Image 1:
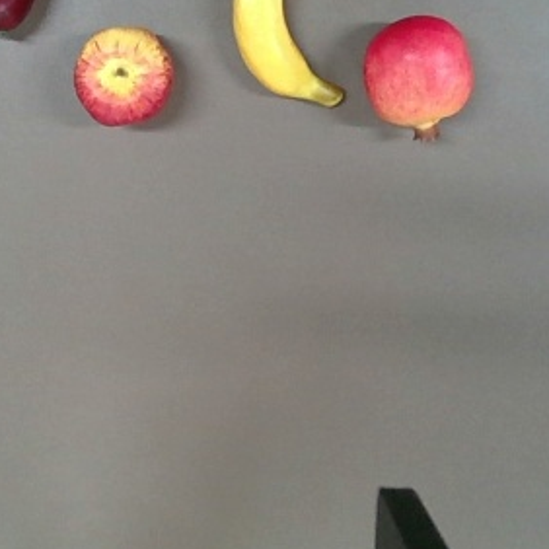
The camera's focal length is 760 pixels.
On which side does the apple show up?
Left

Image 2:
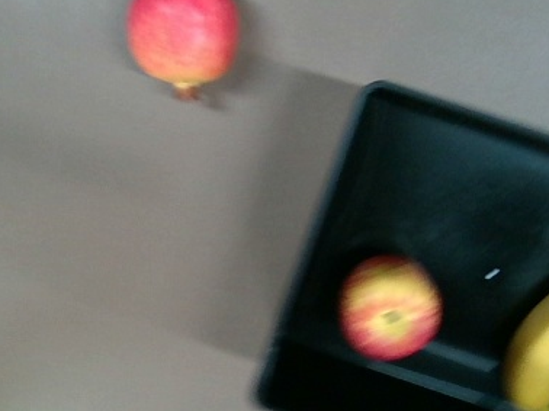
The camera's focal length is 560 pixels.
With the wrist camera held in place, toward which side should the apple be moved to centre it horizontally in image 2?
Left

